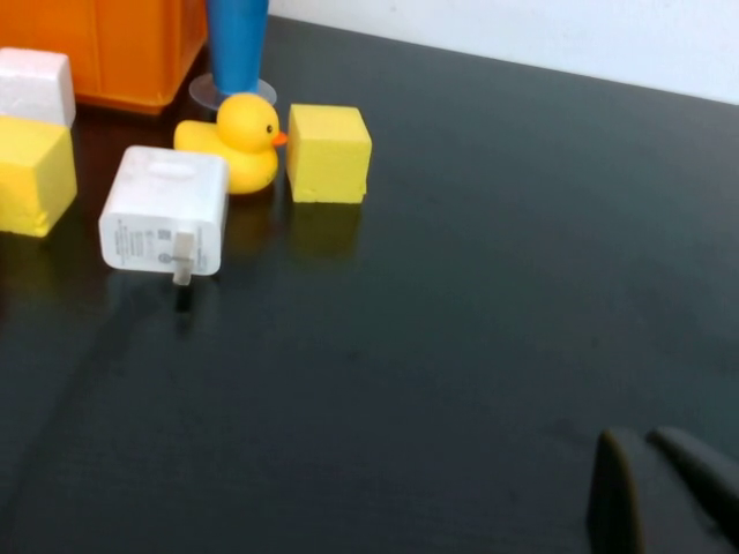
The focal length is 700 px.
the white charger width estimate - 5 cm
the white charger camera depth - 30 cm
